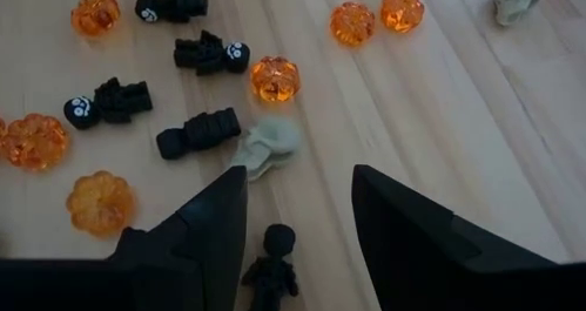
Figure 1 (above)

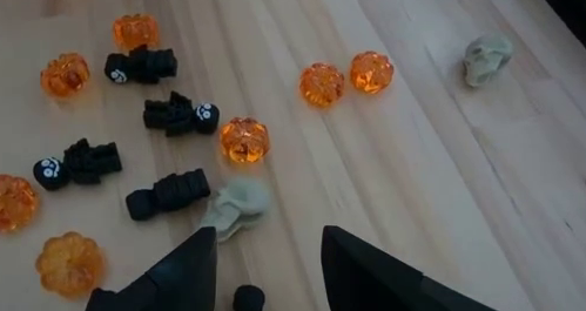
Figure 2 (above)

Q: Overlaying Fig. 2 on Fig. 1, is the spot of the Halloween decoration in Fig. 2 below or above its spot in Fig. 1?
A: below
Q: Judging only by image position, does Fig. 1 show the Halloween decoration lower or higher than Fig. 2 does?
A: higher
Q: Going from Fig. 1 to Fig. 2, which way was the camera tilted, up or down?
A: up
